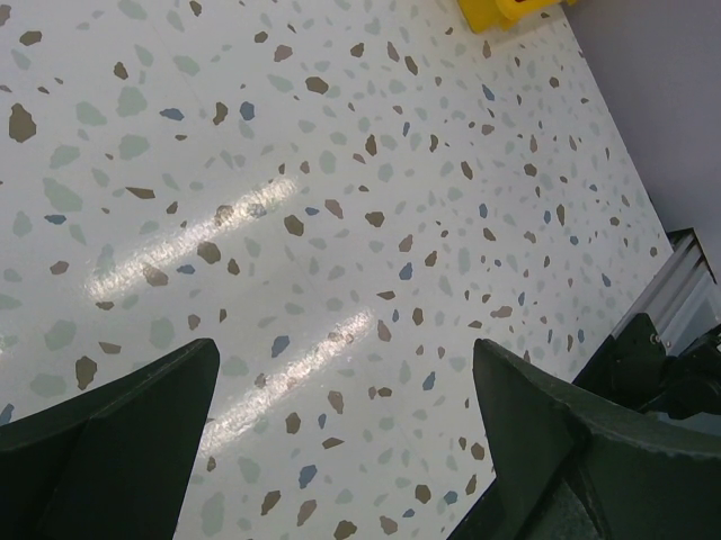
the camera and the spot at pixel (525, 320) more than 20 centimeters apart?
Yes
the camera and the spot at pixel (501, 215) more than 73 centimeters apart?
No
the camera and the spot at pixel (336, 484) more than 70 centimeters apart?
No
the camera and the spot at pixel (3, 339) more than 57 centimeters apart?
No
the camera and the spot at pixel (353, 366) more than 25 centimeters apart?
Yes
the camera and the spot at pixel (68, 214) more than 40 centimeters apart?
No
